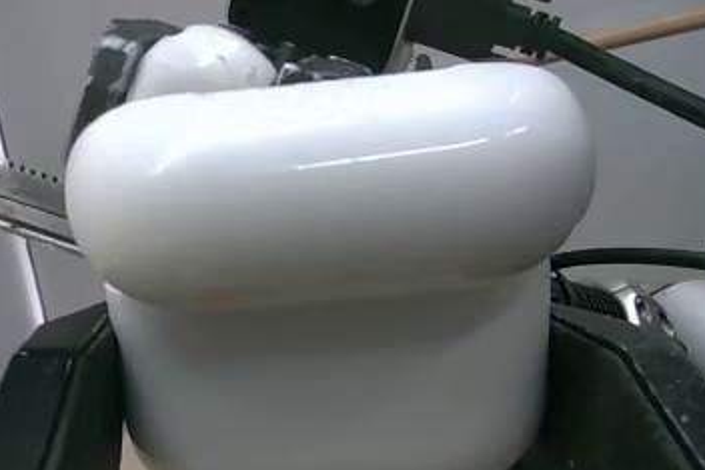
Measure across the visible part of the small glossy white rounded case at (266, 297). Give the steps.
True span ≈ 4.7 cm
Edges: (111, 314), (546, 269)
Span in pixels = √((546 − 111)² + (314 − 269)²) = 437 px
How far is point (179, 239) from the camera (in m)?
0.072
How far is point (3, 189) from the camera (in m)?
0.134
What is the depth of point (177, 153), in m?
0.072
